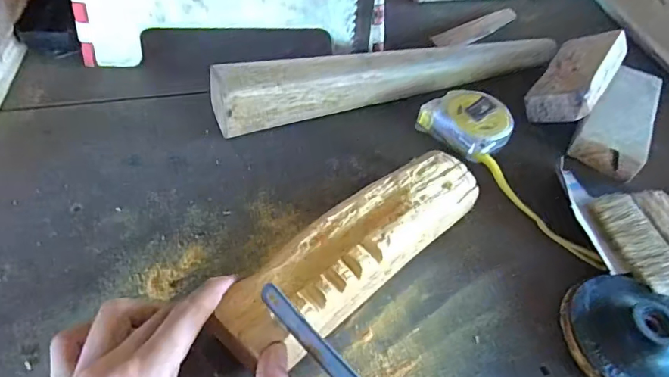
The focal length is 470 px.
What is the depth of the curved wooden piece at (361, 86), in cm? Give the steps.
Opposite edges: (209, 86), (552, 57)
Physical size ≈ 32.9 cm
Apparent size = √((552 − 209)² + (86 − 57)²) = 344 px
Depth = focal length × physical size / apparent size = 470 × 32.9 / 344 = 45.0 cm
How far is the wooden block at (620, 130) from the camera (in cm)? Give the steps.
Opposite edges: (645, 72), (598, 171)
Physical size ≈ 10.5 cm
Apparent size = √((645 − 598)² + (171 − 72)²) = 110 px
Depth = focal length × physical size / apparent size = 470 × 10.5 / 110 = 44.9 cm
